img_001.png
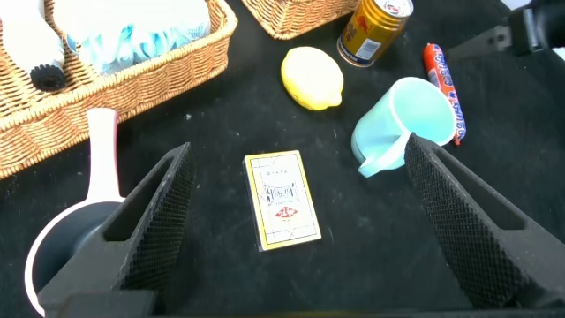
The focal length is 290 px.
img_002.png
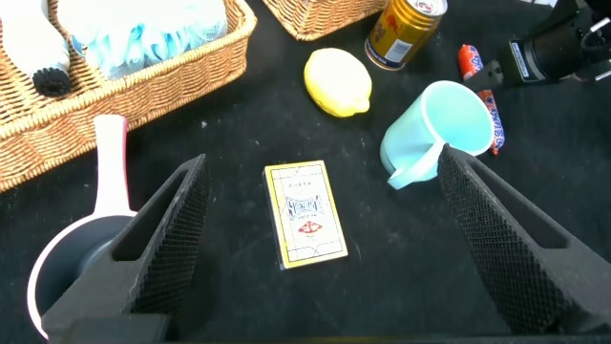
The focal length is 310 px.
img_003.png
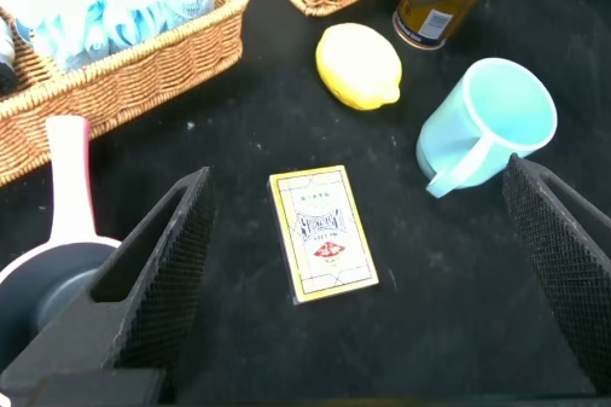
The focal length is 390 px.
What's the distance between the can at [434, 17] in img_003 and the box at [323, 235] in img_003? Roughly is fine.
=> 25 cm
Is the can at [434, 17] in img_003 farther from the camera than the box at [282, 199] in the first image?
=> yes
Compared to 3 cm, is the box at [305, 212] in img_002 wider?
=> yes
